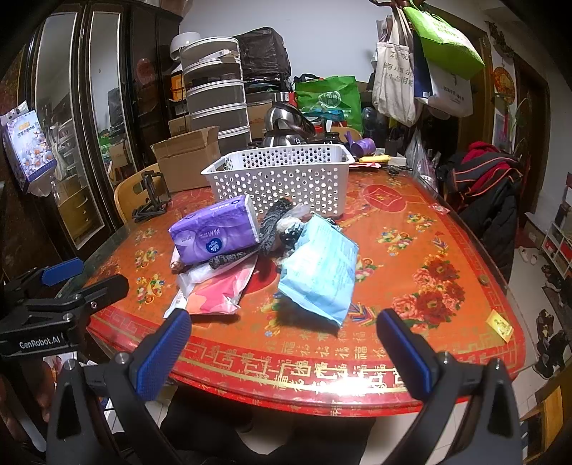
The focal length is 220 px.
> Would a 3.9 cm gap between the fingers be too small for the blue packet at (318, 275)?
Yes
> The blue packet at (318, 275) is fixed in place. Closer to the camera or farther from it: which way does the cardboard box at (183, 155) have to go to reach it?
closer
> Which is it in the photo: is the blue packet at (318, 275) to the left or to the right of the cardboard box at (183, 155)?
right
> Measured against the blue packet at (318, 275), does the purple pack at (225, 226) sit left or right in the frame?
left
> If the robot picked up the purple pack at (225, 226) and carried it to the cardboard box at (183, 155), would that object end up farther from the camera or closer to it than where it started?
farther
